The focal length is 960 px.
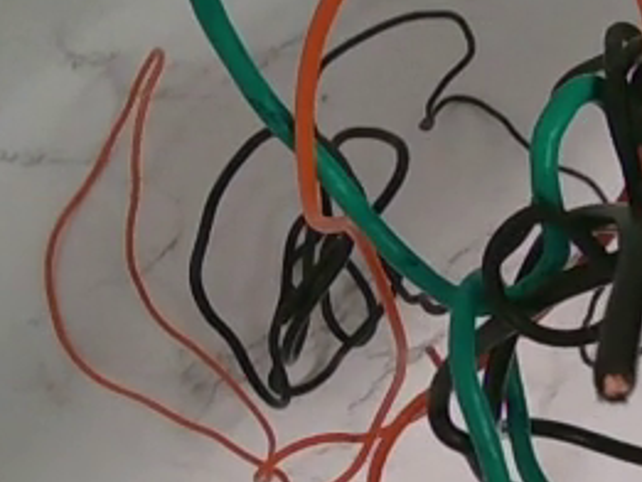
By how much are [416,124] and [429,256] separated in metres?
0.041

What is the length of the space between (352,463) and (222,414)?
0.128 feet

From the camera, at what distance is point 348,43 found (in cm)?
29.9

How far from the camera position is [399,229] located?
28.3cm

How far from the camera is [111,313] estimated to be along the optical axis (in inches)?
11.08

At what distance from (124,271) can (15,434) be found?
0.176 feet

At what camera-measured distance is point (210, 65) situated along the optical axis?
300 mm

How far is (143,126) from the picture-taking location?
0.971 ft

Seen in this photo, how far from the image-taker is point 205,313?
10.98 inches

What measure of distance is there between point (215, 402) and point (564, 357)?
0.328 feet

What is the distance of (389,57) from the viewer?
298mm

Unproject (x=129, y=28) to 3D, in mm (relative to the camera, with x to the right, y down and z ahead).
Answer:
(-55, -61, 305)

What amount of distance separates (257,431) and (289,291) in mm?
41

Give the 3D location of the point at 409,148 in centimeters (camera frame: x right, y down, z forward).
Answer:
(2.7, -2.7, 28.9)

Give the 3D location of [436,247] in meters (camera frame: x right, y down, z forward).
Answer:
(0.034, 0.002, 0.281)

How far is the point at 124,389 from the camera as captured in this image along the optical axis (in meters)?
0.275

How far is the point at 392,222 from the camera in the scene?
11.16 inches

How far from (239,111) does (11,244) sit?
0.075 m
